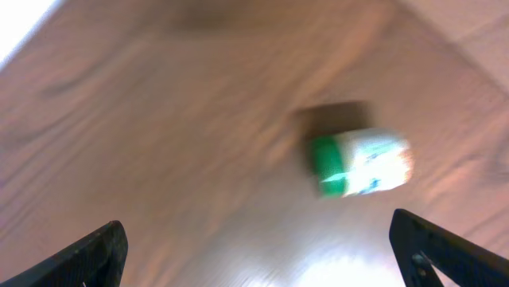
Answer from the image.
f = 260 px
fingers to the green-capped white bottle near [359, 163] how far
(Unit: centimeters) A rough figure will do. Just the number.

19

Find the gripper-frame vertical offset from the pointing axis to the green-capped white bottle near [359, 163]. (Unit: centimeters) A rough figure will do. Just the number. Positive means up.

-5

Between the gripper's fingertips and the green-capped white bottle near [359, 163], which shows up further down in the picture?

the gripper's fingertips

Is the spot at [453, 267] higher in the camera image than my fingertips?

no

